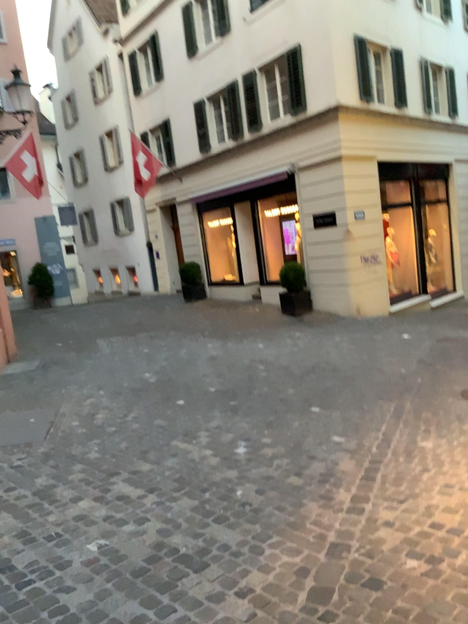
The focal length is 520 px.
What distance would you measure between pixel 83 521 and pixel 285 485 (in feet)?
4.18

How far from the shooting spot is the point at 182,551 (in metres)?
2.67

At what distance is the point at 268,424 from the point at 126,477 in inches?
53.1

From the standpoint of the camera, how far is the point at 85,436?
459 centimetres

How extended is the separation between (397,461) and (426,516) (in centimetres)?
75

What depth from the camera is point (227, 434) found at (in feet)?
14.4

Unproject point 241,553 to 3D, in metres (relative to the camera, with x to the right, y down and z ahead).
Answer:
(0.04, 1.25, 2.62)

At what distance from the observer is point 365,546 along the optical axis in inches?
103

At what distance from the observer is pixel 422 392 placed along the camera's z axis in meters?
4.73

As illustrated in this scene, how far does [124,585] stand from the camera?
2.37m

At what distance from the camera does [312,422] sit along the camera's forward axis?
445 cm

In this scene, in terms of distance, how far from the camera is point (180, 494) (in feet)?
11.0

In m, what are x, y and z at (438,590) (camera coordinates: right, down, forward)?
(0.87, 1.21, 2.20)

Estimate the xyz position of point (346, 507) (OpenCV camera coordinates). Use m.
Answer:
(0.66, 1.18, 3.05)

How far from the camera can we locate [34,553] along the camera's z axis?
8.96ft
